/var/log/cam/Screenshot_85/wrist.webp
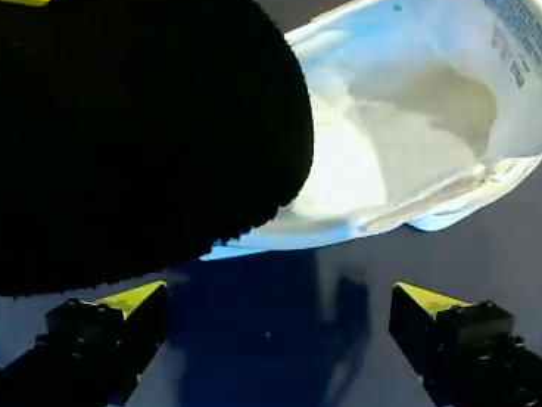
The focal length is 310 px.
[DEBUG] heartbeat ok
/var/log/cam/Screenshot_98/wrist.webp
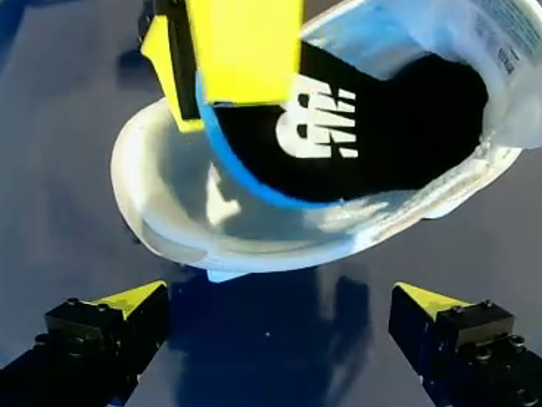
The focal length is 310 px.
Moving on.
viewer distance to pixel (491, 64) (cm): 7.7
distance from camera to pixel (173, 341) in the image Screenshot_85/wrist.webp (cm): 19.0
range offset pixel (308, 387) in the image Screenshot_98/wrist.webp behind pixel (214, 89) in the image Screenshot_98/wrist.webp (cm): 12.8
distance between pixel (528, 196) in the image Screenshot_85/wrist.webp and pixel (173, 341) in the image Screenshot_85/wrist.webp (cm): 30.4
